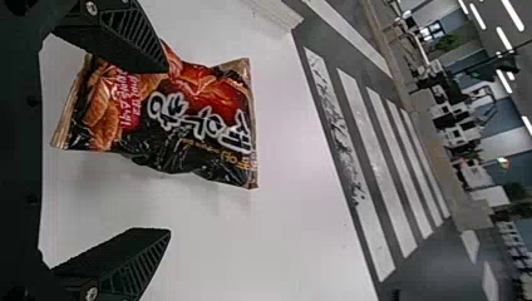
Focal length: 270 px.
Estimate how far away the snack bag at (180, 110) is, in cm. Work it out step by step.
Real size ≈ 17.1 cm
Edges: (72, 88), (253, 126)
Size in pixels = sqrt((253 - 72)^2 + (126 - 88)^2) = 185 px
Distance = focal length * real size / size in pixels = 270 * 17.1 / 185 = 25.0 cm
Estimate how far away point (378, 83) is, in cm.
473.7
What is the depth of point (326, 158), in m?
0.559
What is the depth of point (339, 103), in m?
2.925
